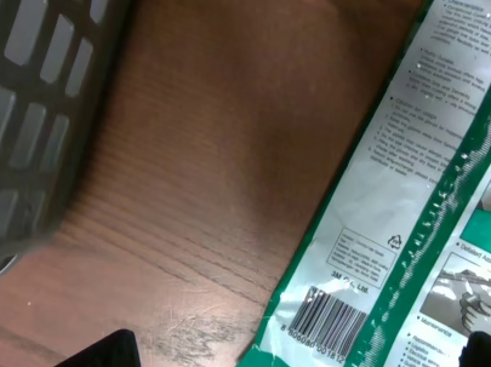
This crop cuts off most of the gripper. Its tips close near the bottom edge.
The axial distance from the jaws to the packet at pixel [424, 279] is 0.111 metres.
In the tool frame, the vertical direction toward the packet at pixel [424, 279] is down.
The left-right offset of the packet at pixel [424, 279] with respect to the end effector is 0.072 metres right.
